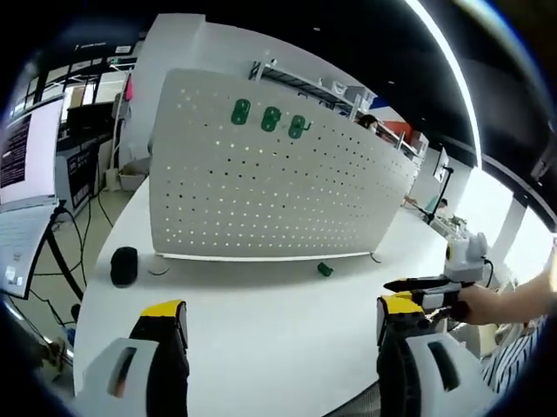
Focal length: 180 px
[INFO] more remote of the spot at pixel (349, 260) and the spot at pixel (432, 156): The spot at pixel (432, 156)
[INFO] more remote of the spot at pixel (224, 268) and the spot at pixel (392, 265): The spot at pixel (392, 265)
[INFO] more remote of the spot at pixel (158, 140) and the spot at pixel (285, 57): The spot at pixel (285, 57)
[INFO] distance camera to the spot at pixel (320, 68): 229.5cm
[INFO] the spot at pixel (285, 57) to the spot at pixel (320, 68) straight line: 65.1cm
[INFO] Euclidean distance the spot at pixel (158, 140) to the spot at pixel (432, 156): 599.7cm
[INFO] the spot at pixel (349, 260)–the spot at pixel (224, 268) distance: 38.9cm
